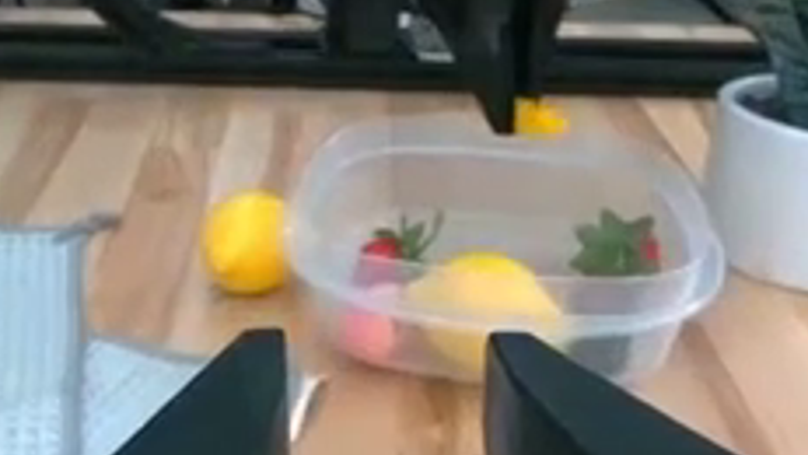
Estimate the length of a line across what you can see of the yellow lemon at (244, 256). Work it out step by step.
Real size ≈ 4.1 cm
Endpoints: (244, 194), (244, 292)
Size in pixels = 292 - 194 = 98 px
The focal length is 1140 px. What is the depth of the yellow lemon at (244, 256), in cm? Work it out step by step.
Distance = focal length * real size / size in pixels = 1140 * 4.1 / 98 = 47.7 cm
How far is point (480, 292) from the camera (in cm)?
40.7
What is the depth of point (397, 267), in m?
0.417
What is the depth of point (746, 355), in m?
0.452
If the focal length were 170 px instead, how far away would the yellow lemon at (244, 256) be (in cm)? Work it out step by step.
Distance = focal length * real size / size in pixels = 170 * 4.1 / 98 = 7.1 cm
